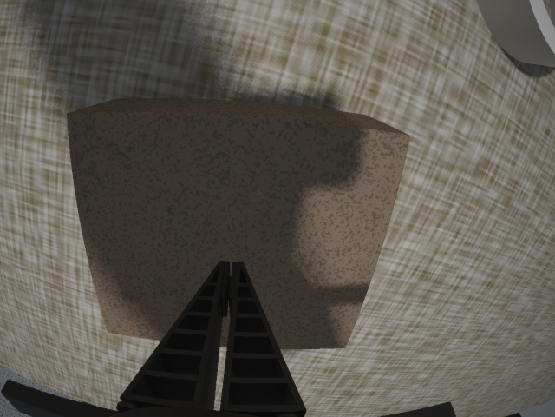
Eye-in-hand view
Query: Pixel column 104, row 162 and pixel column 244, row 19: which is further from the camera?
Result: Pixel column 244, row 19 is further away.
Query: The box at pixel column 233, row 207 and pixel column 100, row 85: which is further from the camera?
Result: Pixel column 100, row 85 is further away.
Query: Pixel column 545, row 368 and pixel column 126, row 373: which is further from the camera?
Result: Pixel column 545, row 368 is further away.
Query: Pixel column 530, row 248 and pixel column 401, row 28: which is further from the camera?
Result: Pixel column 530, row 248 is further away.
